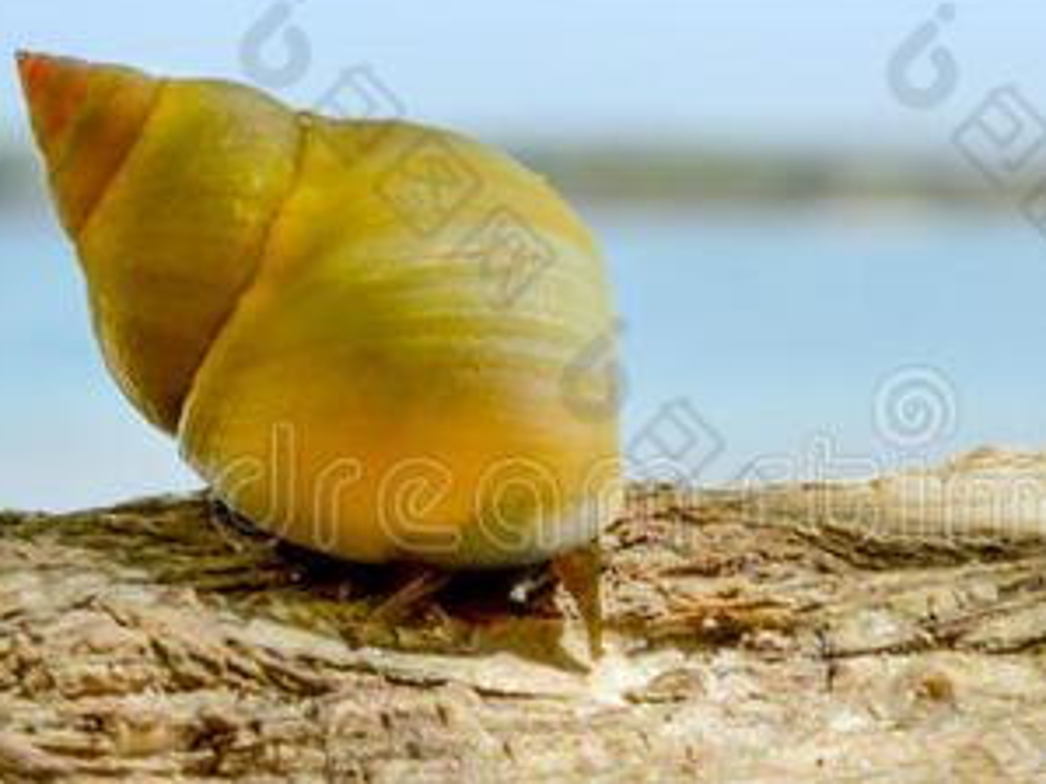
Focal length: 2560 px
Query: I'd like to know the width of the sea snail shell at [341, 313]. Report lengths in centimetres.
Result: Best guess: 1.4 cm.
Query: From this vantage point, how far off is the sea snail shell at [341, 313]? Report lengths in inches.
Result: About 3.2 in.
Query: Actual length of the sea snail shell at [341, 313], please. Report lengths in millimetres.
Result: Roughly 24 mm at its longest.
